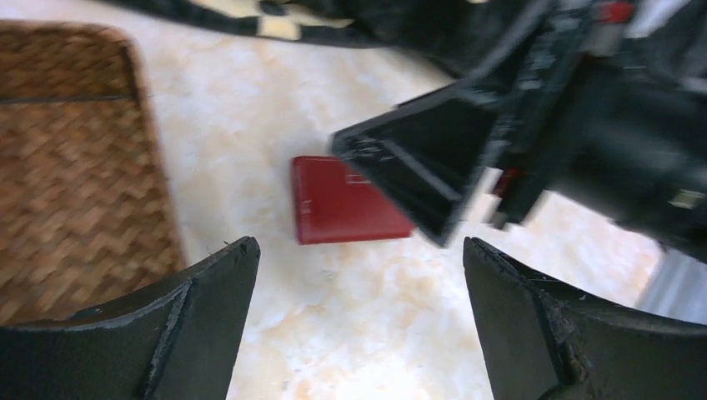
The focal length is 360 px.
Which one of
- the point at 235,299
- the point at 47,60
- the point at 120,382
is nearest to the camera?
the point at 120,382

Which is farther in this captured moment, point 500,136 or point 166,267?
point 166,267

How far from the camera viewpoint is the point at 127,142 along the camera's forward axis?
0.266 metres

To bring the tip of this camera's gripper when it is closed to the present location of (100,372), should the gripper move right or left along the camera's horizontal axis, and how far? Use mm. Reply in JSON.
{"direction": "left", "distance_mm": 43}

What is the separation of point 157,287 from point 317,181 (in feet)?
0.687

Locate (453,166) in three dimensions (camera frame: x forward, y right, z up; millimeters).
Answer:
(148, 39, 14)

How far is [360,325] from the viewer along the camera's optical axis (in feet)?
0.982

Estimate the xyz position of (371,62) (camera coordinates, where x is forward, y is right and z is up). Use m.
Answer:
(0.395, 0.013, 0.152)

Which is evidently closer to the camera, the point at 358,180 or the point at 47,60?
the point at 47,60

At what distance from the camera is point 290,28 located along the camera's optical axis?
0.347 meters

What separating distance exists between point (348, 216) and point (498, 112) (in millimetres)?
192

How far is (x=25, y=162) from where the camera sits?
0.774 ft

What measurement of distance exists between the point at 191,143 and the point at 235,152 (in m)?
0.034

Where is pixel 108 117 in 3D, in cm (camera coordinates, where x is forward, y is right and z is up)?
(26.4, -18.6, 6.2)

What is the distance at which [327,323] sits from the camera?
28.9cm

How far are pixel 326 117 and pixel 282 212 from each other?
0.350ft

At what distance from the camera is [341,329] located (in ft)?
0.958

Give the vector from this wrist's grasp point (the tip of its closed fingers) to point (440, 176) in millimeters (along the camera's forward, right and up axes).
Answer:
(3, 34, 29)

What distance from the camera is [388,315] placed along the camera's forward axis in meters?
0.313

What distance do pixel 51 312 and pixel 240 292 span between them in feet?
0.575

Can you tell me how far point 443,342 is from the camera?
327mm

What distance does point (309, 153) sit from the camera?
32.8 centimetres

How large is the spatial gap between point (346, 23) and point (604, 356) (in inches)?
15.03

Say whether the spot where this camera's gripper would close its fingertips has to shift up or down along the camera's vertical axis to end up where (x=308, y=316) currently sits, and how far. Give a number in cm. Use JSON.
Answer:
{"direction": "down", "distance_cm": 7.3}

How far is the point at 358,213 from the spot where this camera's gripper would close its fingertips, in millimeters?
158

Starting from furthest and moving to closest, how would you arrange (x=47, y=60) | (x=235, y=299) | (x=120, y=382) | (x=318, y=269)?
1. (x=318, y=269)
2. (x=47, y=60)
3. (x=235, y=299)
4. (x=120, y=382)
